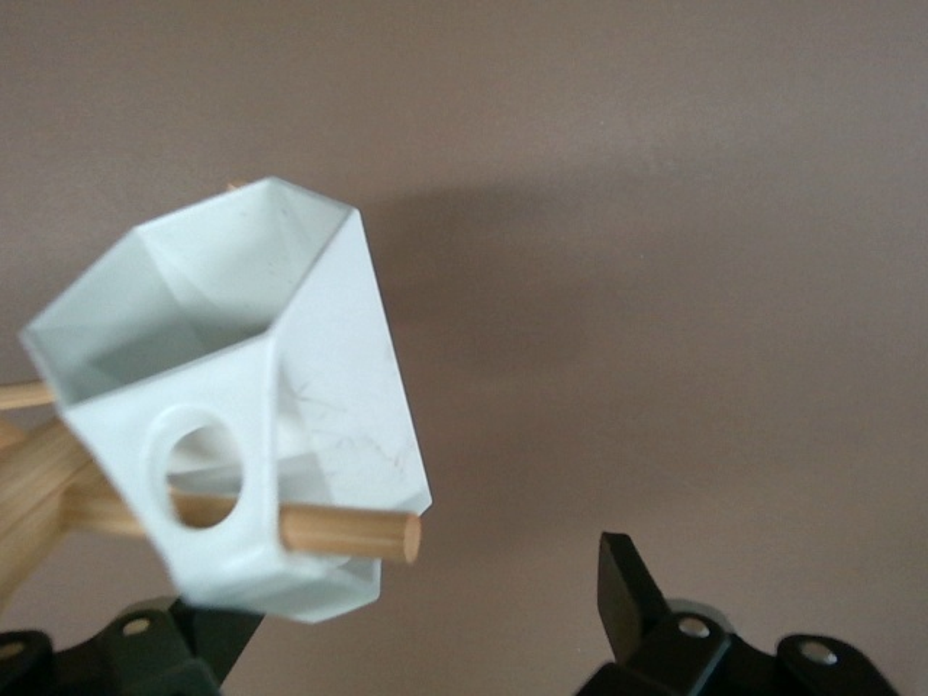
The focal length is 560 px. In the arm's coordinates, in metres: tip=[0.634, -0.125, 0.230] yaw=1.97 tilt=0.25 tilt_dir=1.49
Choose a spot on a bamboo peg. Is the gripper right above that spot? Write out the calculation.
Bamboo peg: at (312, 531)
Spot straight below the gripper: (419, 521)
Gap right in the picture ≈ -0.031 m
Gap up in the picture ≈ 0.033 m
Picture right, in the arm's axes = (cos(yaw), sin(yaw)) = (cos(1.97), sin(1.97)) = (-0.389, 0.921)
Picture up, in the arm's axes = (-sin(yaw), cos(yaw)) = (-0.921, -0.389)
Move = gap right · picture right + gap up · picture up = -0.031 · (-0.389, 0.921) + 0.033 · (-0.921, -0.389) = (-0.018, -0.041) m
Target = tip + move = (0.634, -0.125) + (-0.018, -0.041) = (0.616, -0.166) m
Distance to move = √((-0.018)² + (-0.041)²) = 0.045 m
Lined up (within 0.02 m)? 0.045 ≥ 0.02, so no
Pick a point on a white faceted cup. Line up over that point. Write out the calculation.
White faceted cup: at (239, 406)
Spot straight below the gripper: (419, 521)
Gap right in the picture ≈ -0.043 m
Gap up in the picture ≈ 0.060 m
Picture right, in the arm's axes = (cos(yaw), sin(yaw)) = (cos(1.97), sin(1.97)) = (-0.389, 0.921)
Picture up, in the arm's axes = (-sin(yaw), cos(yaw)) = (-0.921, -0.389)
Move = gap right · picture right + gap up · picture up = -0.043 · (-0.389, 0.921) + 0.060 · (-0.921, -0.389) = (-0.039, -0.063) m
Target = tip + move = (0.634, -0.125) + (-0.039, -0.063) = (0.595, -0.188) m
Distance to move = √((-0.039)² + (-0.063)²) = 0.074 m
Lined up before moving (within 0.02 m)? 0.074 ≥ 0.02, so no
